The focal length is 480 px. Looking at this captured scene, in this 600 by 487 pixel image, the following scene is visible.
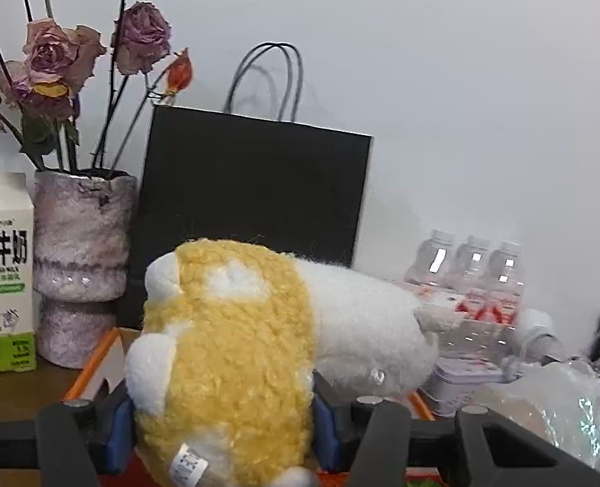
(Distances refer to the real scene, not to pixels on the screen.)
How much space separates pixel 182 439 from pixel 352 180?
1.505 feet

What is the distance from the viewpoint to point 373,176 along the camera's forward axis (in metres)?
0.668

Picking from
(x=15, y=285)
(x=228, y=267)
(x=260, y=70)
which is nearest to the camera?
(x=228, y=267)

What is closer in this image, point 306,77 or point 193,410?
point 193,410

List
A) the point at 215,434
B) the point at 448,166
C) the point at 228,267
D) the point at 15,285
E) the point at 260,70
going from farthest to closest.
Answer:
the point at 448,166 > the point at 260,70 > the point at 15,285 > the point at 228,267 > the point at 215,434

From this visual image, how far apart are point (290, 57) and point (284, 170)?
0.189 metres

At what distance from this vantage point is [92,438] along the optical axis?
91 mm

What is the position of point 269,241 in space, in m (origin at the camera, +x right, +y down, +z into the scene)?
(-0.034, -0.002, 0.547)

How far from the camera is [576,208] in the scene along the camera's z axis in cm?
72.9

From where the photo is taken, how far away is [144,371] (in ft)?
0.365

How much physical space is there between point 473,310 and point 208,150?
0.437 meters

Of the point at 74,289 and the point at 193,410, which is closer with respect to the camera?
the point at 193,410

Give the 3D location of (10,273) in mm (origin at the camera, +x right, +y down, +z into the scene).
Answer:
(-321, 32, 469)

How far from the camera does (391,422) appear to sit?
0.097 metres

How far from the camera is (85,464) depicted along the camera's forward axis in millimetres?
70

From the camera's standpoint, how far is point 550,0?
2.151 feet

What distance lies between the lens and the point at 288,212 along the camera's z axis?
1.785 feet

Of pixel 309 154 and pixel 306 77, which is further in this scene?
pixel 306 77

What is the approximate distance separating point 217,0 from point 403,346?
57.8cm

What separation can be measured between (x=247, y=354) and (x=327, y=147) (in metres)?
0.439

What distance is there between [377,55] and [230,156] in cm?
27.3

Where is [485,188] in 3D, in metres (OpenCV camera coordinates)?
(0.285, -0.084, 0.697)

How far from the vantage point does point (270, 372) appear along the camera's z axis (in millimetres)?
118
